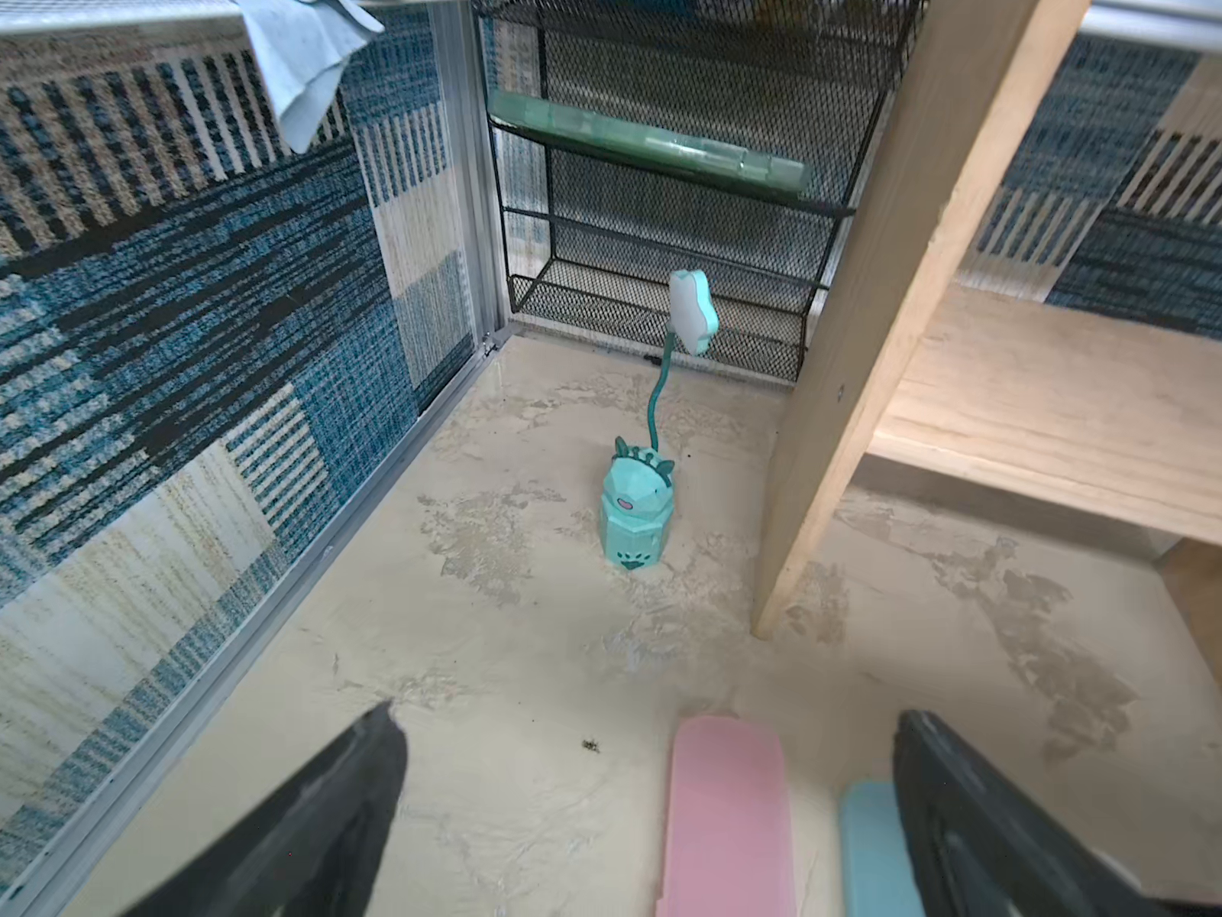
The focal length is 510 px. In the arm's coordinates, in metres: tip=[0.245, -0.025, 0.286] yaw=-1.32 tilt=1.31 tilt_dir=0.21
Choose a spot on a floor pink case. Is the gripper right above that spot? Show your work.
Floor pink case: pixel (730, 845)
Spot straight below the gripper: below the picture
Offset right in the picture ≈ 0.081 m
Offset up in the picture ≈ 0.044 m
Picture right, in the arm's axes = (cos(yaw), sin(yaw)) = (cos(-1.32), sin(-1.32)) = (0.248, -0.969)
Picture up, in the arm's axes = (-sin(yaw), cos(yaw)) = (0.969, 0.248)
Move = offset right * picture right + offset up * picture up = 0.081 * (0.248, -0.969) + 0.044 * (0.969, 0.248) = (0.063, -0.068) m
New position = tip + move = (0.245, -0.025) + (0.063, -0.068) = (0.308, -0.093) m
Length of the move = sqrt(0.063^2 + (-0.068)^2) = 0.093 m
Lined up (within 0.02 m)? 0.093 >= 0.02, so no
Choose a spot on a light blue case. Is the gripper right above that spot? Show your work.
Light blue case: pixel (872, 886)
Spot straight below the gripper: below the picture
Offset right in the picture ≈ 0.165 m
Offset up in the picture ≈ 0.026 m
Picture right, in the arm's axes = (cos(yaw), sin(yaw)) = (cos(-1.32), sin(-1.32)) = (0.248, -0.969)
Picture up, in the arm's axes = (-sin(yaw), cos(yaw)) = (0.969, 0.248)
Move = offset right * picture right + offset up * picture up = 0.165 * (0.248, -0.969) + 0.026 * (0.969, 0.248) = (0.066, -0.153) m
New position = tip + move = (0.245, -0.025) + (0.066, -0.153) = (0.311, -0.178) m
Length of the move = sqrt(0.066^2 + (-0.153)^2) = 0.167 m
Lined up (within 0.02 m)? 0.167 >= 0.02, so no
